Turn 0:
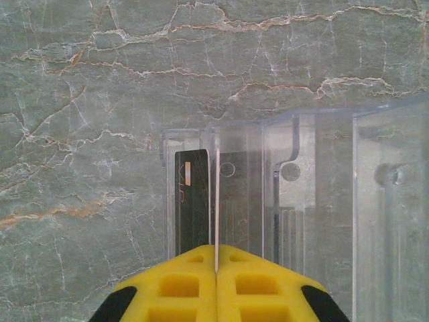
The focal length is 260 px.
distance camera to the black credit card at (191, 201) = 4.9 in
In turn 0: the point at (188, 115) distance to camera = 5.8 in
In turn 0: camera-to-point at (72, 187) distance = 6.0 in
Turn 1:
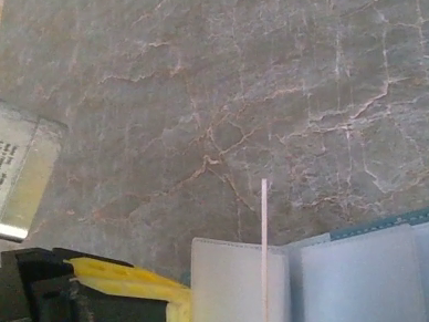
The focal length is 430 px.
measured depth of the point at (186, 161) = 9.8 in
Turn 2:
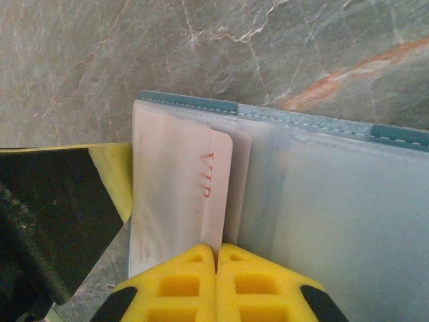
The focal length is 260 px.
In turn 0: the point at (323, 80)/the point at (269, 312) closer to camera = the point at (269, 312)
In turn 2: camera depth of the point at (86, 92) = 6.6 in
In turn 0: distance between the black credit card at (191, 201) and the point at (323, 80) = 3.9 in
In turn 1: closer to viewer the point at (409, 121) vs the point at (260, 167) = the point at (409, 121)
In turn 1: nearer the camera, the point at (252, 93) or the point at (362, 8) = the point at (362, 8)
